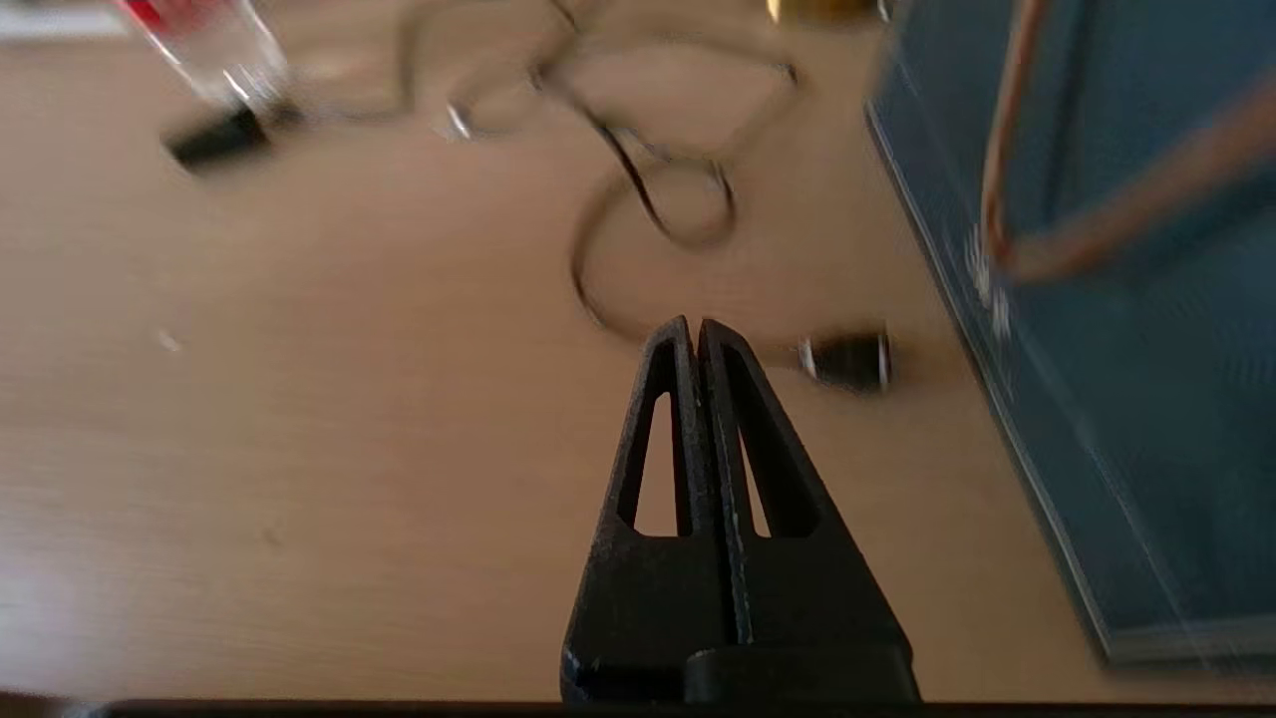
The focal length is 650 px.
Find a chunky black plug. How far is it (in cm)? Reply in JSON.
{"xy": [845, 362], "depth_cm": 30.7}
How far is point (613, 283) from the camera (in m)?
0.358
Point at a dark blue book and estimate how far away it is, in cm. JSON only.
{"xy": [1116, 328], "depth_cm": 21.3}
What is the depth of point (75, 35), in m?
0.507
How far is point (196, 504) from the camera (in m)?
0.325
